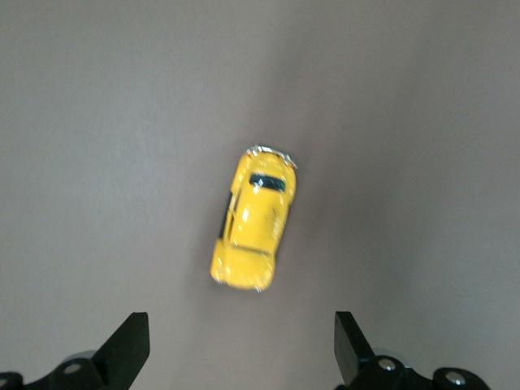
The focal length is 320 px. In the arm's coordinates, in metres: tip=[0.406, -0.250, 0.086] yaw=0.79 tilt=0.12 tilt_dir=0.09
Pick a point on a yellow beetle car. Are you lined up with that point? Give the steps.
Yellow beetle car: at (264, 180)
Where the gripper would land: (240, 266)
Error right in the image ≈ 0.019 m
Error up in the image ≈ 0.064 m
Image right, in the arm's axes = (cos(yaw), sin(yaw)) = (cos(0.79), sin(0.79)) = (0.704, 0.710)
Image up, in the arm's axes = (-sin(yaw), cos(yaw)) = (-0.710, 0.704)
Move = error right · image right + error up · image up = 0.019 · (0.704, 0.710) + 0.064 · (-0.710, 0.704) = (-0.032, 0.059) m
New position = tip + move = (0.406, -0.250) + (-0.032, 0.059) = (0.374, -0.191) m
Length of the move = √((-0.032)² + 0.059²) = 0.067 m
Lined up (within 0.02 m)? 0.067 ≥ 0.02, so no
